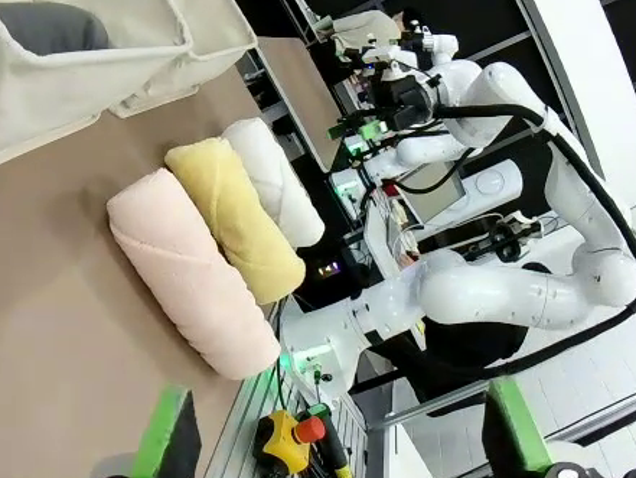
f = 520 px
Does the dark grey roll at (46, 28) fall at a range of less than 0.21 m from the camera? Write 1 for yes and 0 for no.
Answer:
0
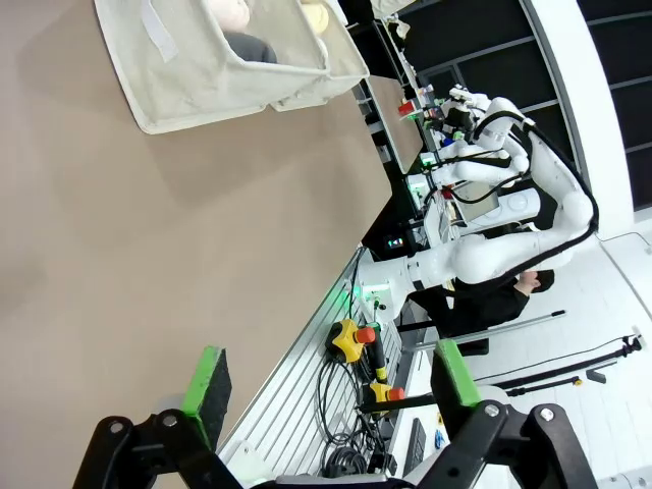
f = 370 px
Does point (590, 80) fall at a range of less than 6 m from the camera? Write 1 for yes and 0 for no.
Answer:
1
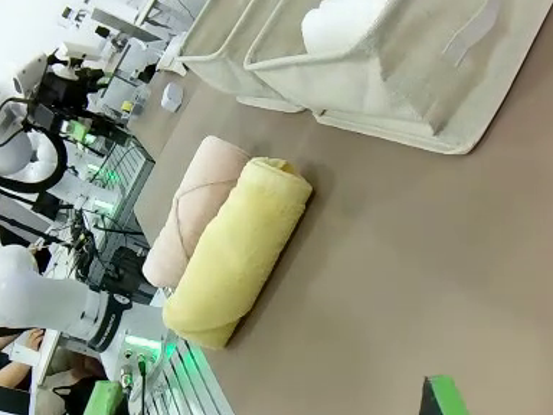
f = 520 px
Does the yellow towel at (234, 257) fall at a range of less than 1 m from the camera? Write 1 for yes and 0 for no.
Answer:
1
